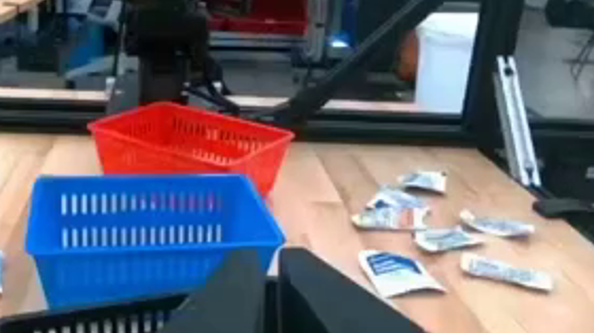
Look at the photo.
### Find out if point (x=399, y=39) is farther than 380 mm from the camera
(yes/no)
yes

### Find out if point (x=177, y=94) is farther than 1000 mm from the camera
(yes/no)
no

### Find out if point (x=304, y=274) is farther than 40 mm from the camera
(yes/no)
yes

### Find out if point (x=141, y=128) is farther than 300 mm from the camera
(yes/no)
yes

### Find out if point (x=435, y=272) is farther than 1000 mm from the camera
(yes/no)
no

